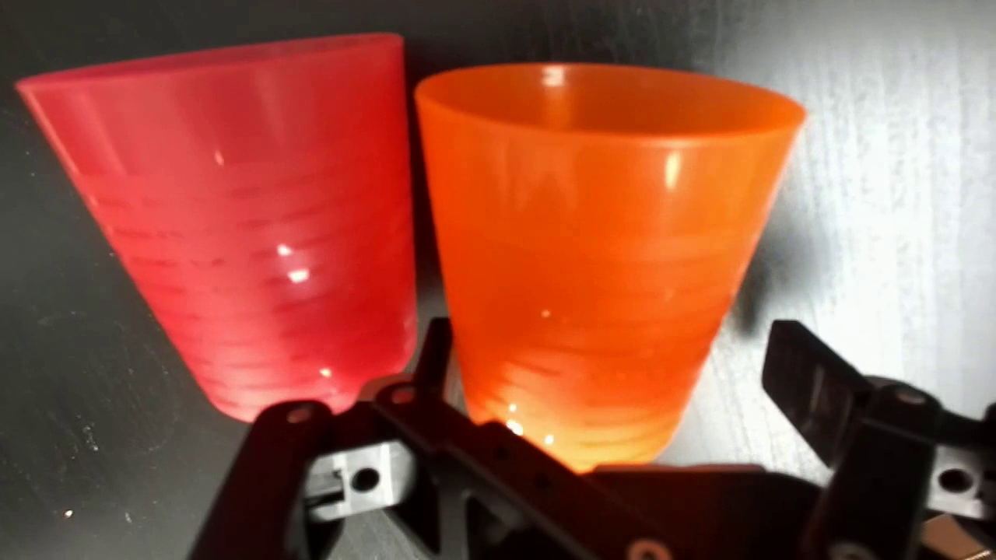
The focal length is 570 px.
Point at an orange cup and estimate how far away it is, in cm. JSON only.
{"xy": [607, 166], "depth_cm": 9.0}
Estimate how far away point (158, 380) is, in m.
0.212
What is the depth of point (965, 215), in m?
0.154
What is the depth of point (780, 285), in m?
0.168
